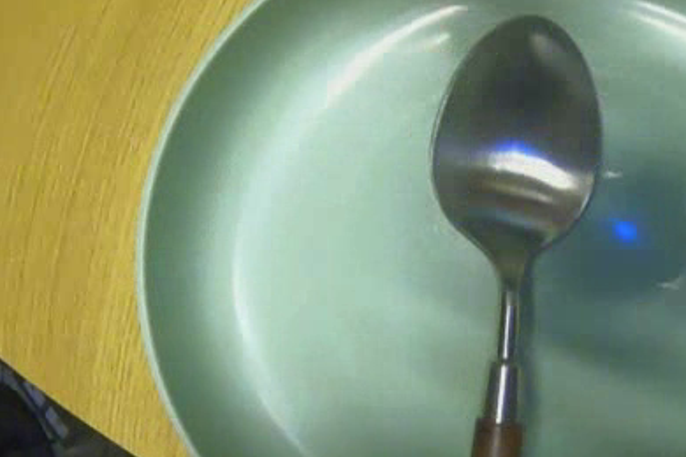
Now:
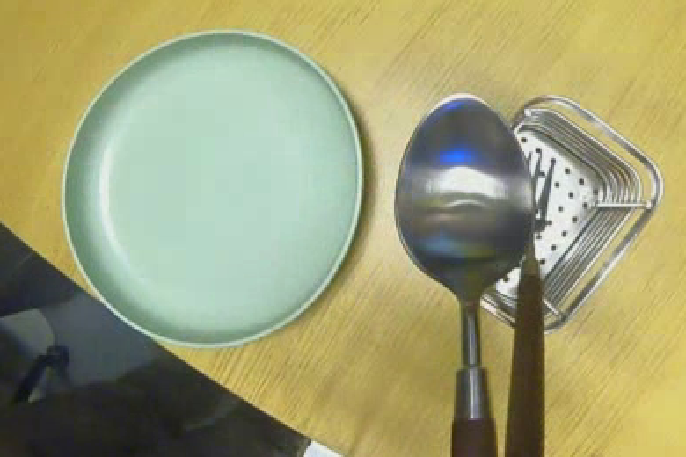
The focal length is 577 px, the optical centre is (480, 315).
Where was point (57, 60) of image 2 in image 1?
[77, 62]
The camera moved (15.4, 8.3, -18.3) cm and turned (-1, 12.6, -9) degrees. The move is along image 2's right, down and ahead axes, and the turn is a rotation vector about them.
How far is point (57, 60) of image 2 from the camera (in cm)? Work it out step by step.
Match in image 1: (77, 62)
Lens distortion: too large to triangulate
Depth by eye ≈ 30.4 cm
